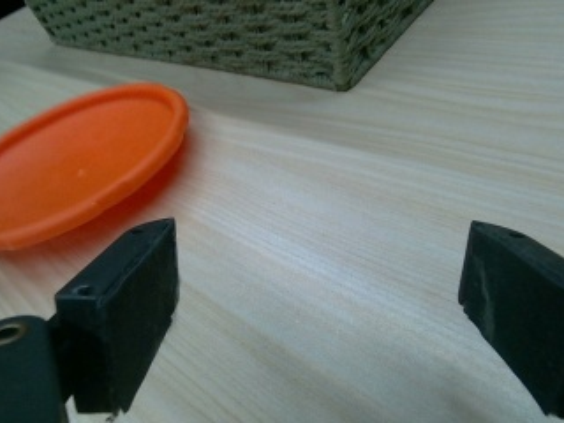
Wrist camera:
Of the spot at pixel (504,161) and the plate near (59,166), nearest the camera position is the spot at pixel (504,161).
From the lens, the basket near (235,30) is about 245 millimetres away.
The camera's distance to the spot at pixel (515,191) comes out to 154 millimetres.
